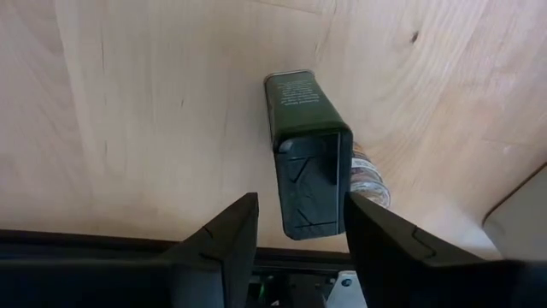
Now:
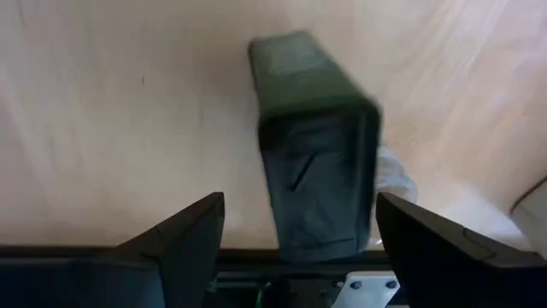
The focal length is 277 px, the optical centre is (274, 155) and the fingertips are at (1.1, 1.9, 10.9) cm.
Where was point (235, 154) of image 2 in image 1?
[249, 161]
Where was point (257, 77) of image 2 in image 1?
[270, 104]
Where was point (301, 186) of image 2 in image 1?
[300, 180]
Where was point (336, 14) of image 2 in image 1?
[331, 59]
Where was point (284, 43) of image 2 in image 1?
[292, 80]
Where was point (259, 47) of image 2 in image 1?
[273, 82]
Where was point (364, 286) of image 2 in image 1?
[353, 283]
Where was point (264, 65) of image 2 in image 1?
[276, 96]
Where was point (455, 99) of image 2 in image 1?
[427, 126]
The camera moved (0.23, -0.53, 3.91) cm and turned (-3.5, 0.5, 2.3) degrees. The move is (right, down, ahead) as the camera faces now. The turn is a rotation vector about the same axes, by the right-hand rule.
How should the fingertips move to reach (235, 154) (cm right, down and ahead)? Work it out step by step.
In image 1: (249, 161)
Lens distortion: small
Corrected for the turn = (249, 161) rotated by (3.5, -0.5, -2.3) degrees = (246, 145)
Shift in x = 246 − 235 = 11 px
Pixels from centre = 246 − 274 = -28 px
Depth = (focal length × move right − pixels from centre × move ahead) / shift = (277 × 0.23 − (-28) × 3.91) / 11 = (63.71 − (-109.48)) / 11 = 173.19 / 11 = 15.7 cm
Right of the camera = (x − centre x) × depth / focal length = (235 − 274) × 15.7 / 277 = -2.2 cm
Down from the camera = (y − centre y) × depth / focal length = (154 − 155) × 15.7 / 277 = -0.1 cm
From the fingertips = (right, down, depth) − fingertips = (-2.2, -0.1, 15.7) − (1.1, 1.9, 10.9) = (-3.3, -2.0, 4.8) cm
Is that point where the fingertips would close? no
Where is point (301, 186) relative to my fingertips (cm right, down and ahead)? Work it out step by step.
In image 1: (300, 180)
Lens distortion: small
Corrected for the turn = (300, 180) rotated by (3.5, -0.5, -2.3) degrees = (298, 162)
Shift in y = 162 − 186 = -24 px
Pixels from centre = 162 − 155 = 7 px
Depth = (focal length × move down − pixels from centre × move ahead) / shift = (277 × (-0.53) − 7 × 3.91) / (-24) = (-146.81 − 27.37) / (-24) = -174.18 / (-24) = 7.3 cm
Right of the camera = (x − centre x) × depth / focal length = (301 − 274) × 7.3 / 277 = 0.7 cm
Down from the camera = (y − centre y) × depth / focal length = (186 − 155) × 7.3 / 277 = 0.8 cm
From the fingertips = (right, down, depth) − fingertips = (0.7, 0.8, 7.3) − (1.1, 1.9, 10.9) = (-0.4, -1.1, -3.6) cm
Is that point where the fingertips would close? no
